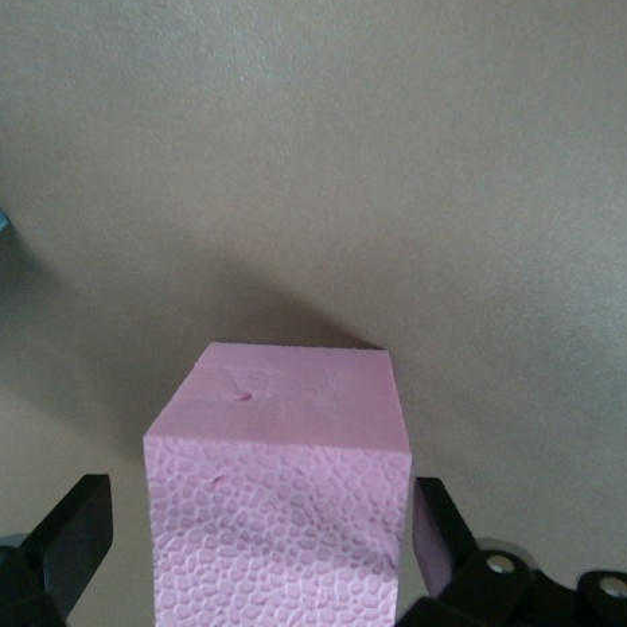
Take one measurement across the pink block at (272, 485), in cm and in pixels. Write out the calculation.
True size ≈ 6.0 cm
Edges: (148, 485), (408, 485)
Size in pixels = 408 - 148 = 260 px
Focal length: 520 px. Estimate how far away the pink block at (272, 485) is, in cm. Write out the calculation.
Distance = focal length * true size / size in pixels = 520 * 6.0 / 260 = 12.0 cm
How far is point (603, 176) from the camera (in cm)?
15.3
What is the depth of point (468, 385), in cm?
17.4
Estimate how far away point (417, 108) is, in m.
0.152
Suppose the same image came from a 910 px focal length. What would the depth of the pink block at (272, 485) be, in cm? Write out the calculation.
Distance = focal length * true size / size in pixels = 910 * 6.0 / 260 = 21.0 cm
